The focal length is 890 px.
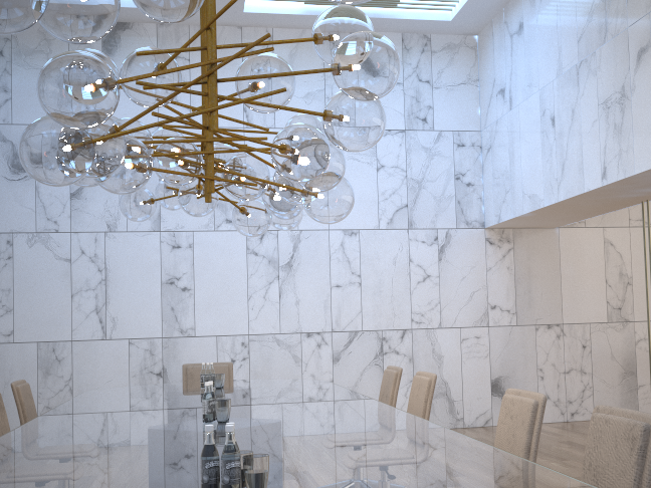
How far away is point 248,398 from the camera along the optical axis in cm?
632

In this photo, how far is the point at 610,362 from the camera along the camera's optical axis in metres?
11.3

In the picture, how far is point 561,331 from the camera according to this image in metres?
11.2

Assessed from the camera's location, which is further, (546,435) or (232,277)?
(232,277)

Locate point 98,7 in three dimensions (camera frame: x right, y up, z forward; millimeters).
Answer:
(-742, 777, 3026)

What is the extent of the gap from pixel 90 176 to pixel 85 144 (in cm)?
36

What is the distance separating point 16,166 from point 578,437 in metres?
7.06

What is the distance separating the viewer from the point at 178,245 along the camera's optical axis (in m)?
10.7

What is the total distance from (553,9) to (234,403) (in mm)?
5440

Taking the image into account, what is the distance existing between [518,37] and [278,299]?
4.14 meters

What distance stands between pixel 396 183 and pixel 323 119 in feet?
23.7

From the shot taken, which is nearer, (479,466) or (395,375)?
(479,466)

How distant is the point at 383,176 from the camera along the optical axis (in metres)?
11.1

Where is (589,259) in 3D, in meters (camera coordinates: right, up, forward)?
(3.43, -0.20, 11.38)

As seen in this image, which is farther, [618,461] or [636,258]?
[636,258]

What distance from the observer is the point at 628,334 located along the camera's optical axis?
37.3 ft

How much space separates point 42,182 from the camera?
361cm

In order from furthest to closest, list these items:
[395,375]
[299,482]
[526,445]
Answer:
[395,375] → [526,445] → [299,482]

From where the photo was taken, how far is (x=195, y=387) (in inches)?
307

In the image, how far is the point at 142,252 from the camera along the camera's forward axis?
10615mm

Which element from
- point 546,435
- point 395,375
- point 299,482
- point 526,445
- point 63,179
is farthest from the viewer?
point 546,435

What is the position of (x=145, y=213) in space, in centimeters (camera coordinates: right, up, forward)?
(-140, 24, 707)

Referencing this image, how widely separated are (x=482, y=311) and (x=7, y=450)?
312 inches
